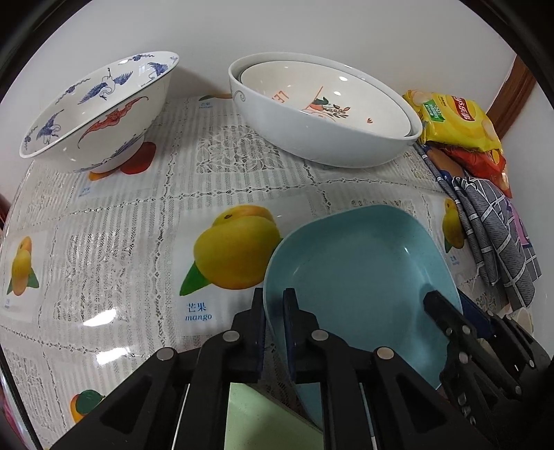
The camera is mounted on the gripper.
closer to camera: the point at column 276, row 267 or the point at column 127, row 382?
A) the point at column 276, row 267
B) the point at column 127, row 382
B
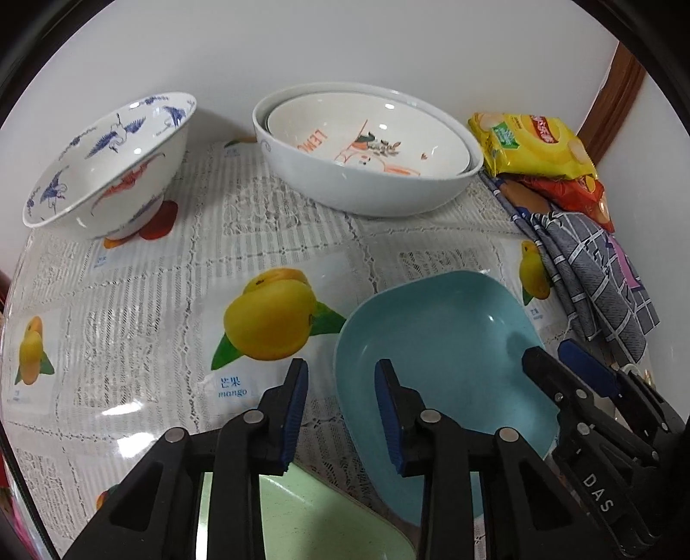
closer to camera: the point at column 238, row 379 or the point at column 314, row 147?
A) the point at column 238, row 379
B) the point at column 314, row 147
A
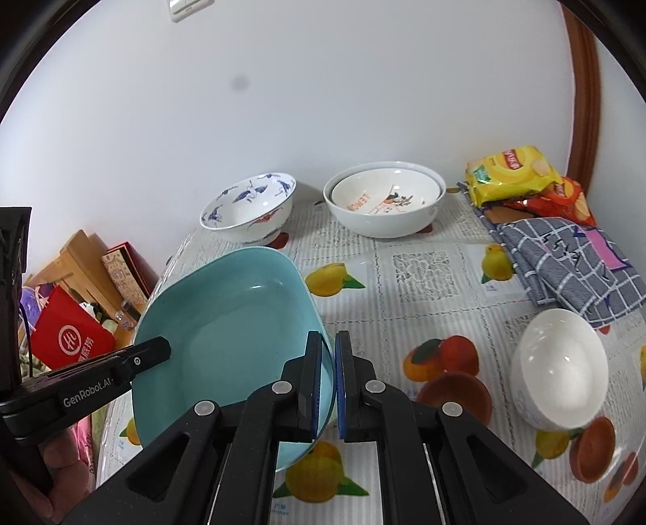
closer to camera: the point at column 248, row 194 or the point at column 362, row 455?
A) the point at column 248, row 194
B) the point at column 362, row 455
B
